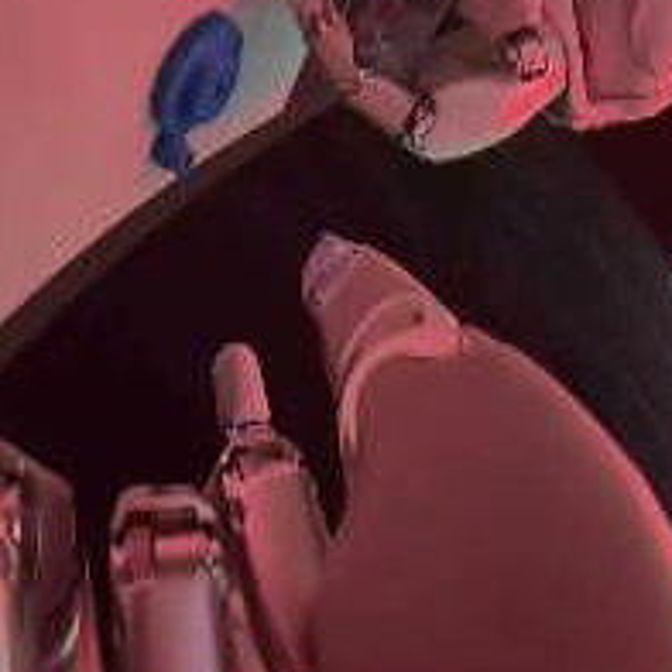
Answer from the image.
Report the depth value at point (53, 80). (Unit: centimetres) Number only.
16.2
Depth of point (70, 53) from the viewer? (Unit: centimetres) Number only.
16.1
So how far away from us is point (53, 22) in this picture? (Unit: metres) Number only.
0.144
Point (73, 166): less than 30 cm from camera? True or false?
true
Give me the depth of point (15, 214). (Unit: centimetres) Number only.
18.4
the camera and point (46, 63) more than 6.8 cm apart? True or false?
true
